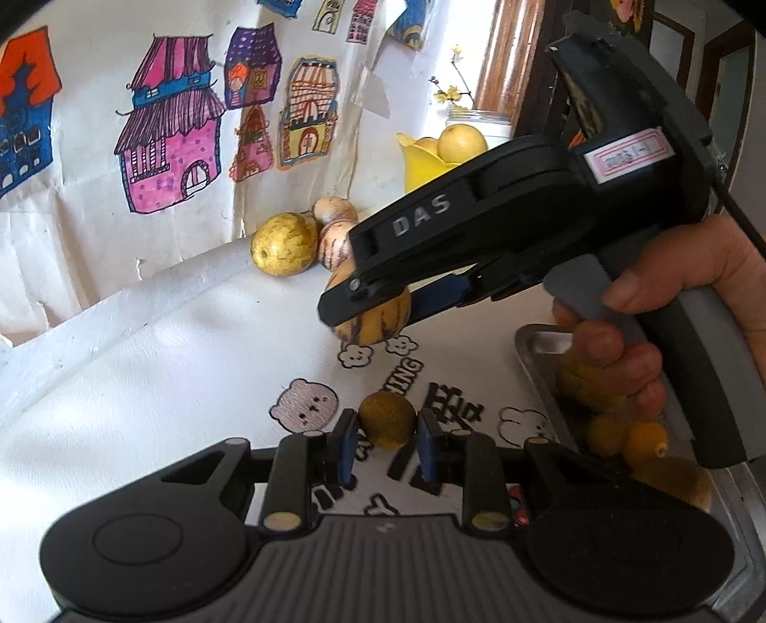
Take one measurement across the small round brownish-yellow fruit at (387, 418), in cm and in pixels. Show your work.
True size ≈ 2.5 cm
Opposite edges: (387, 391), (387, 449)
Apparent size = 449 − 391 = 58 px
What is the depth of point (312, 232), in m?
0.271
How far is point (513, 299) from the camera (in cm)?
33.0
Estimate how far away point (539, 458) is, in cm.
8.3
